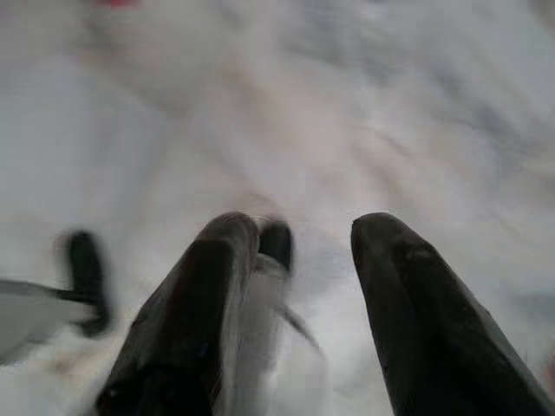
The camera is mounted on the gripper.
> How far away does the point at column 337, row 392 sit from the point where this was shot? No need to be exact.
I'd say 60 cm.
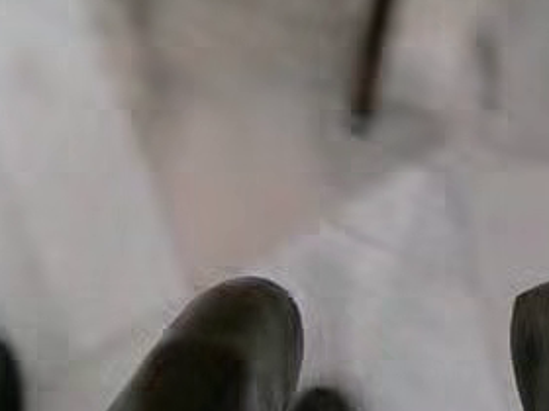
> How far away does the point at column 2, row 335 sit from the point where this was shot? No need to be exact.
I'd say 68 cm.
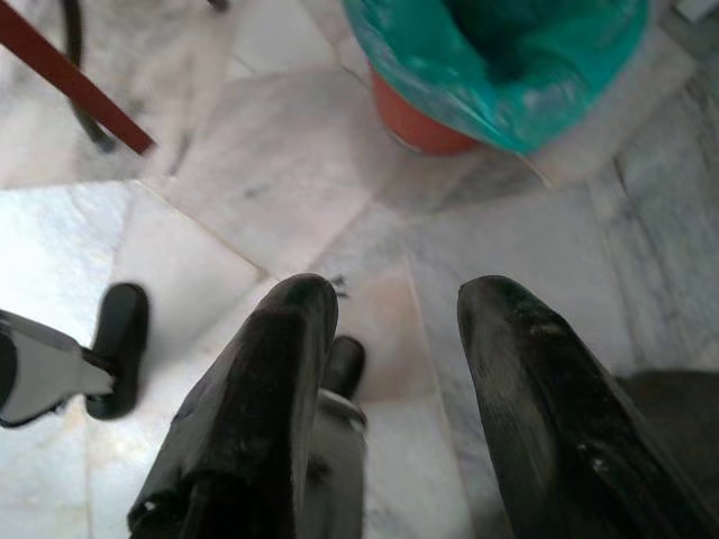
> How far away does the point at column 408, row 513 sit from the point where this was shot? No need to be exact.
I'd say 62 cm.
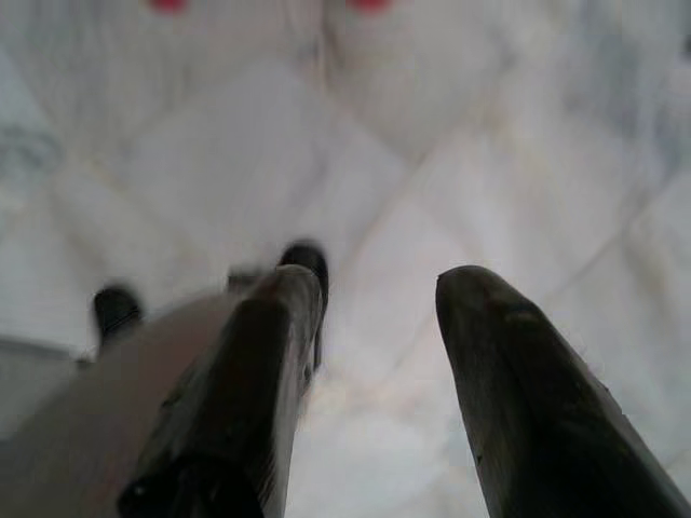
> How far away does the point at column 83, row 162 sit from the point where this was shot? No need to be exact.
I'd say 59 cm.
